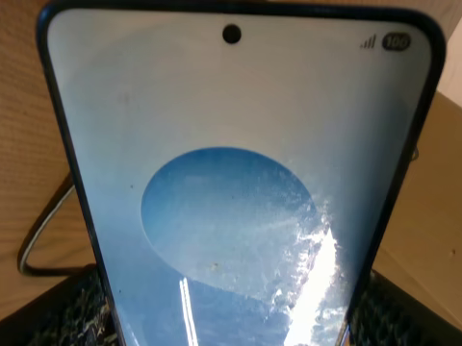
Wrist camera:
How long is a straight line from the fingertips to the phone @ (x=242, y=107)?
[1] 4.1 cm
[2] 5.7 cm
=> 2
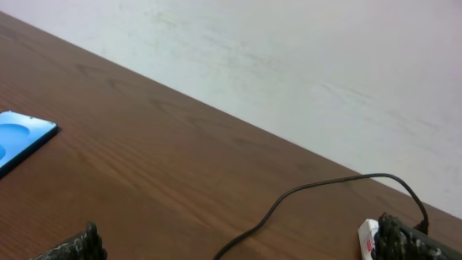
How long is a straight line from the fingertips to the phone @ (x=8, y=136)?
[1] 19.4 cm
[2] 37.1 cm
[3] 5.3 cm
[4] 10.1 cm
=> 2
